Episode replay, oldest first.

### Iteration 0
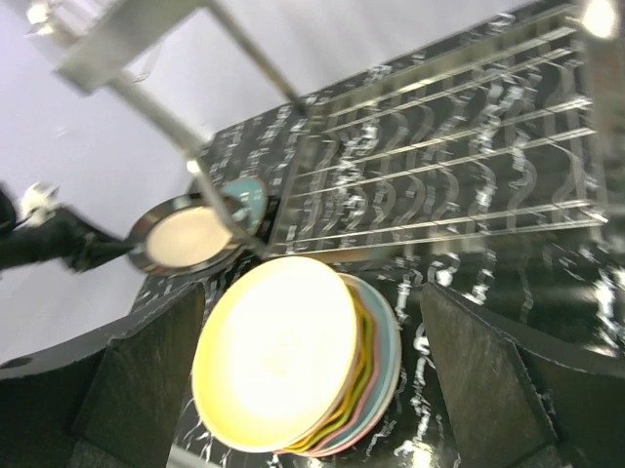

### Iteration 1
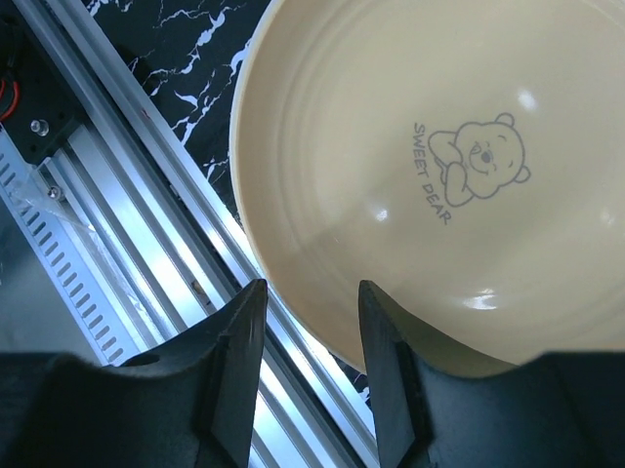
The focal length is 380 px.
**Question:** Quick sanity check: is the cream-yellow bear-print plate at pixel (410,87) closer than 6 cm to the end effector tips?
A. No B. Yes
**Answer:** A

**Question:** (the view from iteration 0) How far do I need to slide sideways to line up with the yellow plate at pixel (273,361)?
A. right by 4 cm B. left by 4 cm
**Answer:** B

